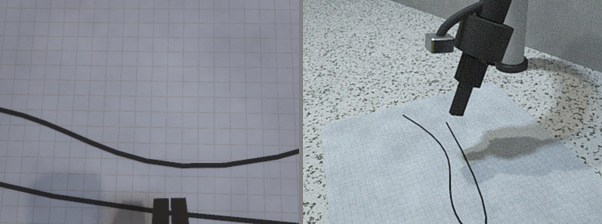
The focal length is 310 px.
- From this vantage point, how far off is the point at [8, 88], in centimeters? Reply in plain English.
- 22.0 cm from the camera.
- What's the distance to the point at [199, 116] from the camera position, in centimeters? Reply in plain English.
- 20.5 cm from the camera.
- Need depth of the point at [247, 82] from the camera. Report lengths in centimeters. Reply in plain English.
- That's 20.7 cm.
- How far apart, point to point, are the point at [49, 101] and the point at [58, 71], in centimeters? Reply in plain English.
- Best guess: 2.2 cm.
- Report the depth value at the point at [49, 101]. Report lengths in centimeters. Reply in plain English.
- 21.6 cm or so.
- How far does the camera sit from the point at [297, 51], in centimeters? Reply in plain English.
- Looks like 20.8 cm.
